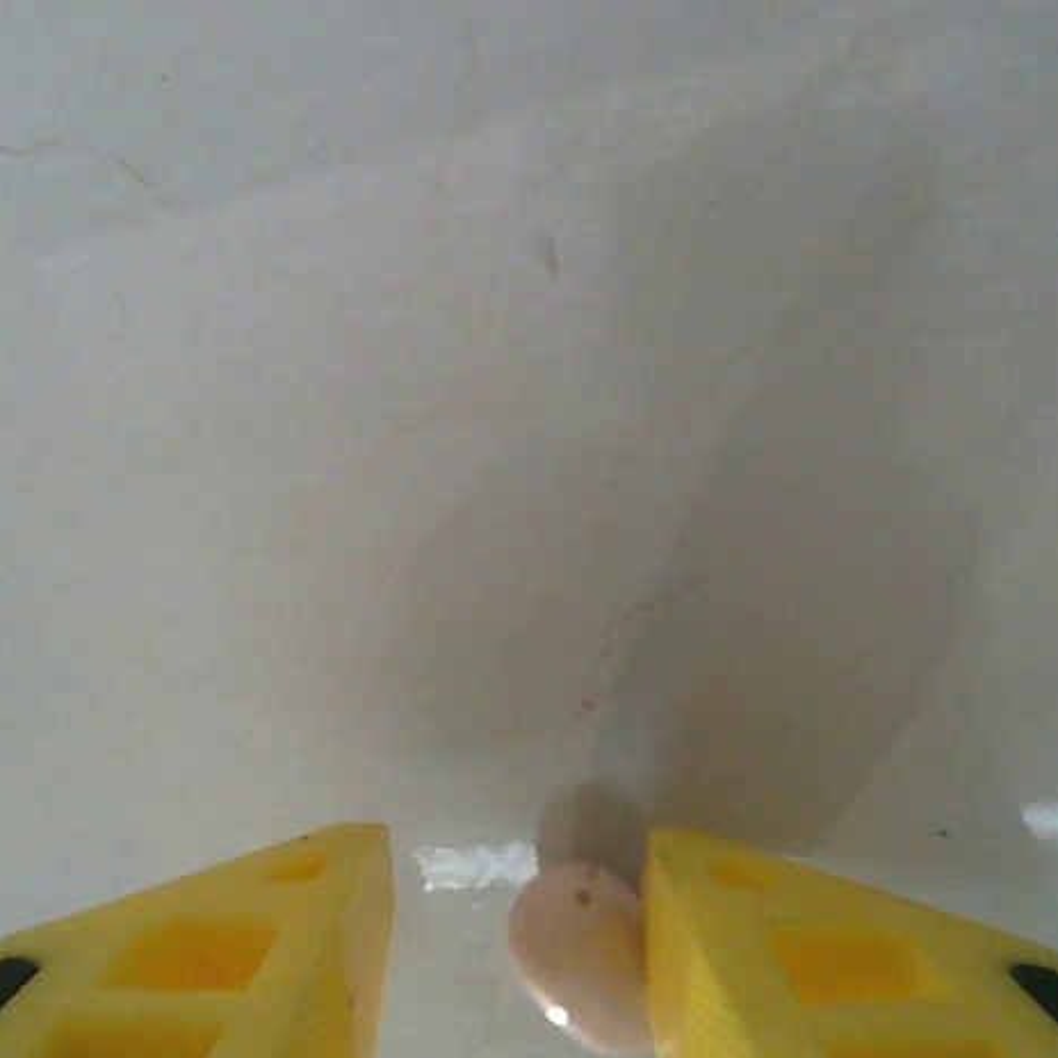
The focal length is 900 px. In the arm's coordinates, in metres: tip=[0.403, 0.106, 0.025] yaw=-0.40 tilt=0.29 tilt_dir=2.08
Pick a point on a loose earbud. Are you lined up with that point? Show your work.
Loose earbud: at (582, 954)
Going straight down, the gripper lands at: (535, 816)
Offset right in the image ~ 0.008 m
Offset up in the image ~ -0.008 m
Image right, in the arm's axes = (cos(yaw), sin(yaw)) = (cos(-0.40), sin(-0.40)) = (0.921, -0.389)
Image up, in the arm's axes = (-sin(yaw), cos(yaw)) = (0.389, 0.921)
Move = offset right * image right + offset up * image up = 0.008 * (0.921, -0.389) + (-0.008) * (0.389, 0.921) = (0.004, -0.010) m
Goal = tip + move = (0.403, 0.106) + (0.004, -0.010) = (0.407, 0.096) m
Length of the move = sqrt(0.004**2 + (-0.010)**2) = 0.011 m
Lined up (within 0.02 m)? 0.011 < 0.02, so yes
